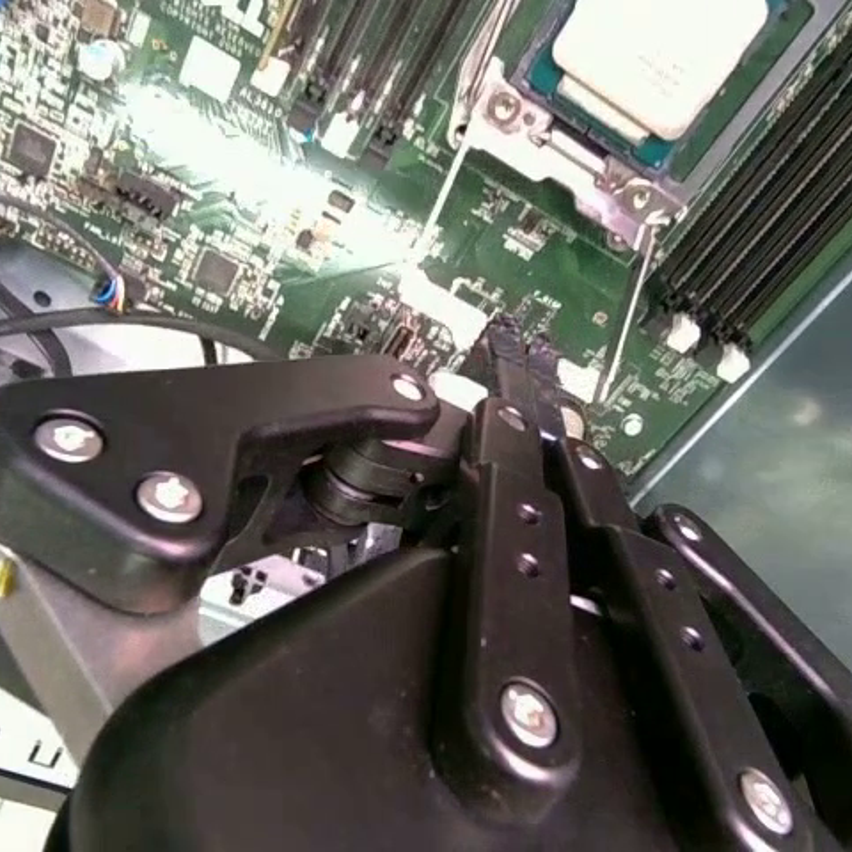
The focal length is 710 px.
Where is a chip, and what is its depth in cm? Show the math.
Location: (32, 149)
Edges: (11, 144), (54, 159)
Size in the image = sqrt((54 - 11)^2 + (159 - 144)^2) = 46 px
True size: about 1.2 cm
Distance = focal length * true size / size in the image = 710 * 1.2 / 46 = 18.5 cm
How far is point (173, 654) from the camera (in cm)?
6.8
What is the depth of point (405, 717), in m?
0.07
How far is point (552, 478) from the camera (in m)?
0.12
